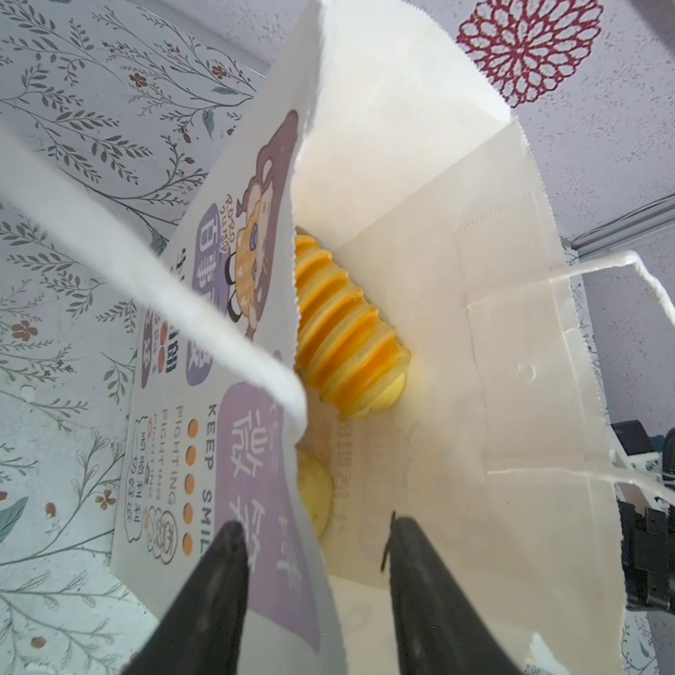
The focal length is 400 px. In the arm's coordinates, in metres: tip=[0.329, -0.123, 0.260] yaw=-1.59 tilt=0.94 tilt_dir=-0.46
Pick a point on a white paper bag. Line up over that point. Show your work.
White paper bag: at (437, 205)
Spot straight below the gripper: (320, 544)
Gap right in the image ≈ 0.098 m
Gap up in the image ≈ 0.145 m
Image right, in the arm's axes = (cos(yaw), sin(yaw)) = (cos(-1.59), sin(-1.59)) = (-0.019, -1.000)
Image up, in the arm's axes = (-sin(yaw), cos(yaw)) = (1.000, -0.019)
Move = gap right × image right + gap up × image up = 0.098 × (-0.019, -1.000) + 0.145 × (1.000, -0.019) = (0.143, -0.101) m
Goal = tip + move = (0.329, -0.123) + (0.143, -0.101) = (0.472, -0.224) m
Length of the move = √(0.143² + (-0.101)²) = 0.175 m
Already lined up (within 0.02 m)? 0.175 ≥ 0.02, so no
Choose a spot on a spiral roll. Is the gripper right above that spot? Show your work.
Spiral roll: at (344, 337)
Spot straight below the gripper: (320, 544)
Gap right in the image ≈ 0.069 m
Gap up in the image ≈ 0.082 m
Image right, in the arm's axes = (cos(yaw), sin(yaw)) = (cos(-1.59), sin(-1.59)) = (-0.019, -1.000)
Image up, in the arm's axes = (-sin(yaw), cos(yaw)) = (1.000, -0.019)
Move = gap right × image right + gap up × image up = 0.069 × (-0.019, -1.000) + 0.082 × (1.000, -0.019) = (0.081, -0.071) m
Goal = tip + move = (0.329, -0.123) + (0.081, -0.071) = (0.410, -0.194) m
Length of the move = √(0.081² + (-0.071)²) = 0.108 m
Lined up (within 0.02 m)? 0.108 ≥ 0.02, so no
